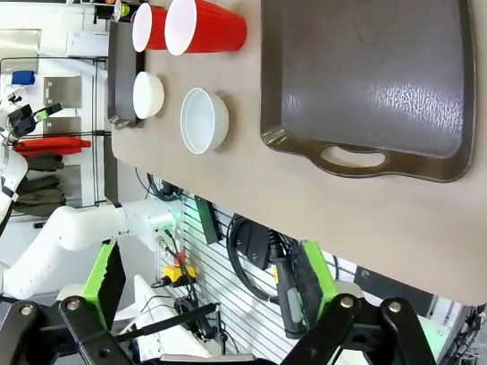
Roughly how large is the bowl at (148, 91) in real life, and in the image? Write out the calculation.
Actual span ≈ 10.4 cm
Opposite edges: (148, 72), (148, 117)
Span in the image = 117 − 72 = 45 px
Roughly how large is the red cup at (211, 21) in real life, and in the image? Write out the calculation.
Actual span ≈ 12.8 cm
Opposite edges: (165, 25), (244, 19)
Span in the image = √((244 − 165)² + (25 − 19)²) = 79 px
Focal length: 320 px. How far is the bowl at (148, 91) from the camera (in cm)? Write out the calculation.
Distance from the camera = focal length × actual span ÷ span in the image = 320 × 10.4 ÷ 45 = 74.0 cm
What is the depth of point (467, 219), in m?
0.234
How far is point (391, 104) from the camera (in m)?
0.300
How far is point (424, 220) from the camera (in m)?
0.276
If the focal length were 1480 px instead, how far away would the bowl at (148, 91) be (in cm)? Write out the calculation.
Distance from the camera = focal length × actual span ÷ span in the image = 1480 × 10.4 ÷ 45 = 342.0 cm
